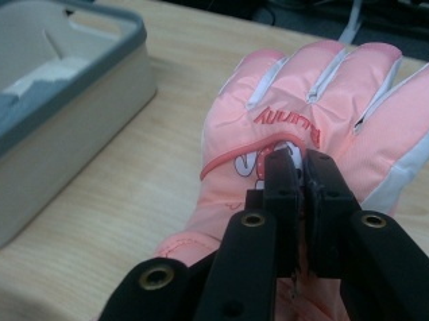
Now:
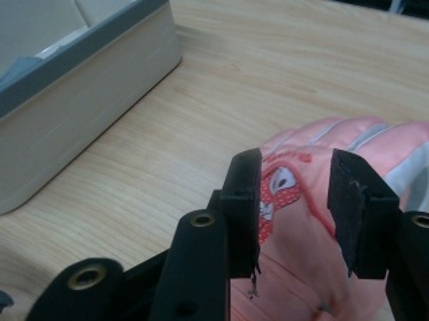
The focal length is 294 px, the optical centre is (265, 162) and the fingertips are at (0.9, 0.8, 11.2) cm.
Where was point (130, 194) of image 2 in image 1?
[116, 225]
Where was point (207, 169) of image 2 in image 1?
[188, 197]
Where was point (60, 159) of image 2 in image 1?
[45, 196]
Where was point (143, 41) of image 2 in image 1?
[122, 80]
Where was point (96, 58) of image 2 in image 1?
[79, 100]
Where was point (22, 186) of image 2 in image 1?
[9, 225]
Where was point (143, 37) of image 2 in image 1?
[122, 76]
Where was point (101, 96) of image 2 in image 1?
[84, 133]
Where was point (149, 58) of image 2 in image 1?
[127, 94]
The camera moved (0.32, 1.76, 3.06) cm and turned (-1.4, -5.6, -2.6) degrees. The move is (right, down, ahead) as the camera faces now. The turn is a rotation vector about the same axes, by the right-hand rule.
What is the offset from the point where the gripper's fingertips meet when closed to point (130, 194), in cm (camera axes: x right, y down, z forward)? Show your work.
Match in image 1: (116, 225)
Lens distortion: small
Corrected for the turn = (116, 225) rotated by (1.4, 5.6, 2.6) degrees = (149, 209)
Parallax in x = 149 - 130 = 19 px
Pixels from centre = 149 - 265 = -116 px
Depth = (focal length * move right - pixels from centre * move ahead) / parallax = (294 * 0.32 - (-116) * 3.06) / 19 = (94.08 - (-354.96)) / 19 = 449.04 / 19 = 23.6 cm
Right of the camera ~ -11.0 cm
Down from the camera ~ 2.6 cm
Offset = (right, down, depth) - fingertips = (-11.0, 2.6, 23.6) - (0.9, 0.8, 11.2) = (-11.9, 1.8, 12.4) cm
Between the fingers? no
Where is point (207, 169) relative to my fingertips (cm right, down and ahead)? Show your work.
Match in image 1: (188, 197)
Lens distortion: small
Corrected for the turn = (188, 197) rotated by (1.4, 5.6, 2.6) degrees = (217, 186)
Parallax in y = 186 - 169 = 17 px
Pixels from centre = 186 - 162 = 24 px
Depth = (focal length * move down - pixels from centre * move ahead) / parallax = (294 * 1.76 - 24 * 3.06) / 17 = (517.44 - 73.44) / 17 = 444 / 17 = 26.1 cm
Right of the camera = (x - centre x) * depth / focal length = (207 - 265) * 26.1 / 294 = -5.1 cm
Down from the camera = (y - centre y) * depth / focal length = (169 - 162) * 26.1 / 294 = 0.6 cm
Offset = (right, down, depth) - fingertips = (-5.1, 0.6, 26.1) - (0.9, 0.8, 11.2) = (-6.0, -0.2, 14.9) cm
Between the fingers? no
